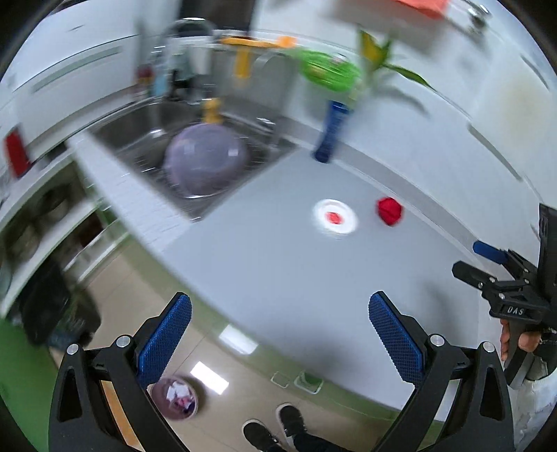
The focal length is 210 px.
For this image, determine the depth of the floor bin near [176, 400]. Measure in inches. Format: JSON
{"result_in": 26.9}
If you measured from the camera, how much farther would the spot at pixel [331, 115] be than the spot at pixel [331, 273]? Measure in inches. Format: JSON
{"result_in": 4.2}
Tell me how far into the scene the spot at pixel [344, 237] sits, measured from the camera. Measure in inches. Format: JSON
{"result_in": 16.4}
What's the camera depth reading for the spot at pixel [297, 222]? Measure in inches. Format: JSON
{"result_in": 16.4}
